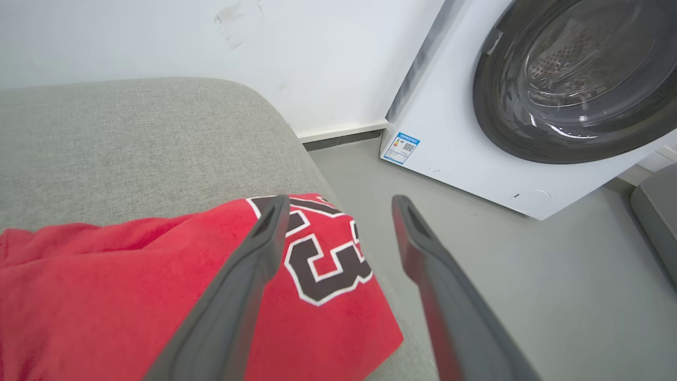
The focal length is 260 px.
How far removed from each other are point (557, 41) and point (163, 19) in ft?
2.30

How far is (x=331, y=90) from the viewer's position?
635mm

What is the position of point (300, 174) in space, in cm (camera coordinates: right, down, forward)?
(-3.9, -1.3, 27.3)

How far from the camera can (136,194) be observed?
0.643ft

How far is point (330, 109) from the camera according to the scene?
2.240ft

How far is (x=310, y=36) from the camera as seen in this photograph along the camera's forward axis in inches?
19.99

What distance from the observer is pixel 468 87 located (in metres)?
0.61

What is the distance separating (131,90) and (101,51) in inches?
6.55

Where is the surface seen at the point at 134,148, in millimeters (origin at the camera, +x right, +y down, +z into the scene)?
(-181, -34, 224)

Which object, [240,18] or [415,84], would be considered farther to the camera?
[415,84]

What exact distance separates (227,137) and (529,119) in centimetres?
63.2

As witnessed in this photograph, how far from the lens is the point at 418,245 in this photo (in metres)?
0.08

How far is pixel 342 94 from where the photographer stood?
2.185ft

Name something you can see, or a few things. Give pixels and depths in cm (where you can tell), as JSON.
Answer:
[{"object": "garment", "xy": [105, 296]}, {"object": "grey floor", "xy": [529, 275]}, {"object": "white washing machine", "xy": [476, 138], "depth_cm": 69.2}]

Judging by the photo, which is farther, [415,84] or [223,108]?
[415,84]

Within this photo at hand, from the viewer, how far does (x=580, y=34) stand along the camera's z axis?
0.47 meters

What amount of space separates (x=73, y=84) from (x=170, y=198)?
20.3cm

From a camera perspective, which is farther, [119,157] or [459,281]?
[119,157]
